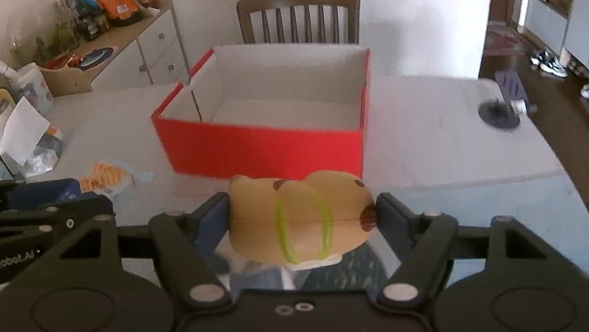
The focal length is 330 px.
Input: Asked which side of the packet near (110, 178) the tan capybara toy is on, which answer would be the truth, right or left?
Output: right
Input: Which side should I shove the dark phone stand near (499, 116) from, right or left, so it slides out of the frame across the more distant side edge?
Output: right
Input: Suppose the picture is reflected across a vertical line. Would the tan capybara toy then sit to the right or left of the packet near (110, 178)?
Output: left
